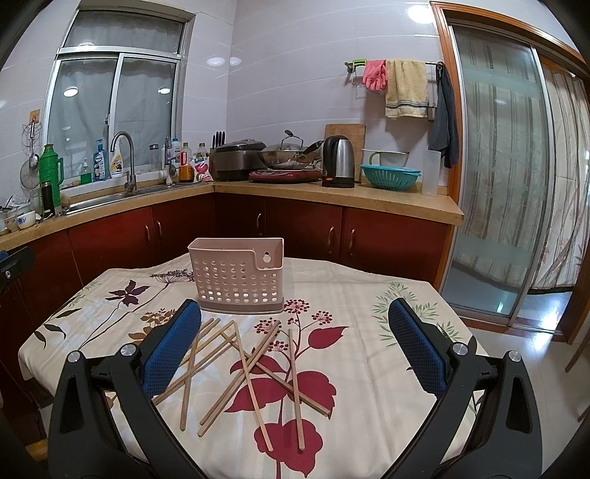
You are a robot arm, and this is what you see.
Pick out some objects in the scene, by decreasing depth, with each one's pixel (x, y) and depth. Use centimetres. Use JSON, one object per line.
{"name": "wooden cutting board", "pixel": [356, 133], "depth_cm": 119.1}
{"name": "metal faucet", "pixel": [130, 186], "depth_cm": 107.2}
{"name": "teal plastic basket", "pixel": [389, 178], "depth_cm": 93.6}
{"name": "pink rubber glove", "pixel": [374, 75], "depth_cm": 93.5}
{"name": "electric kettle", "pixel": [337, 151], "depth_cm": 90.3}
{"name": "yellow towel", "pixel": [406, 95], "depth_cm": 89.5}
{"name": "white cup", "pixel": [430, 171], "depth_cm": 87.5}
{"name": "pink plastic basket", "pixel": [233, 276], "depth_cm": 42.5}
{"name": "wooden chopstick", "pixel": [210, 324], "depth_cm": 40.7}
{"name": "wooden chopstick", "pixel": [304, 398], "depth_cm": 25.6}
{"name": "wooden chopstick", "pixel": [172, 388], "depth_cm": 24.9}
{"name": "wooden chopstick", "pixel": [206, 422], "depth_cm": 20.6}

